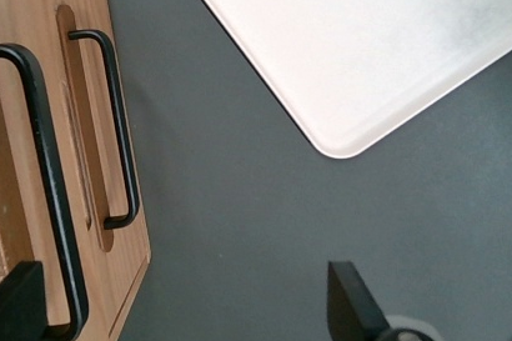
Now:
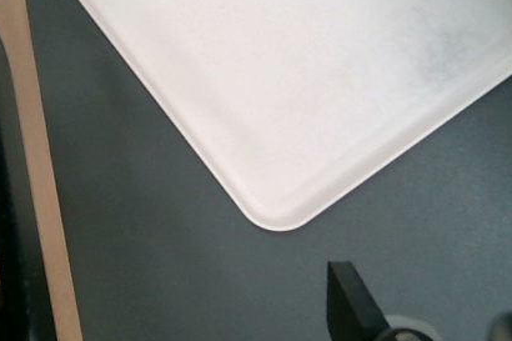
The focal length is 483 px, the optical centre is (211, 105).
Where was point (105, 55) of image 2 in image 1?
[208, 23]
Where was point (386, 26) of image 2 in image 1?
[428, 3]
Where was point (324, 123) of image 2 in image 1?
[376, 77]
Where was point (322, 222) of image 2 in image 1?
[372, 152]
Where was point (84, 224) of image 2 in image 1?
[188, 152]
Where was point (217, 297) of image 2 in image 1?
[289, 208]
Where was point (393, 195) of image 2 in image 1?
[428, 132]
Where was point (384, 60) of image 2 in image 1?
[425, 29]
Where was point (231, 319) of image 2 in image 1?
[299, 224]
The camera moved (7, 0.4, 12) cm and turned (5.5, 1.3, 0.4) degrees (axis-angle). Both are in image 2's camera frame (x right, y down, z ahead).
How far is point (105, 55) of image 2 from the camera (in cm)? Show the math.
In image 1: (208, 23)
Lens distortion: small
Corrected for the turn = (208, 23) rotated by (-5.5, -1.3, -0.4) degrees = (197, 70)
Shift in x = 197 - 105 = 92 px
Pixels from centre = 197 - 211 = -14 px
Depth = (focal length * move right - pixels from centre * move ahead) / shift = (483 * 7 - (-14) * 12) / 92 = (3381 - (-168)) / 92 = 3549 / 92 = 38.6 cm
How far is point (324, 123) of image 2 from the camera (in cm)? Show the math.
In image 1: (376, 77)
Lens distortion: small
Corrected for the turn = (376, 77) rotated by (-5.5, -1.3, -0.4) degrees = (364, 122)
Shift in x = 364 - 324 = 40 px
Pixels from centre = 364 - 211 = 153 px
Depth = (focal length * move right - pixels from centre * move ahead) / shift = (483 * 7 - 153 * 12) / 40 = (3381 - 1836) / 40 = 1545 / 40 = 38.6 cm
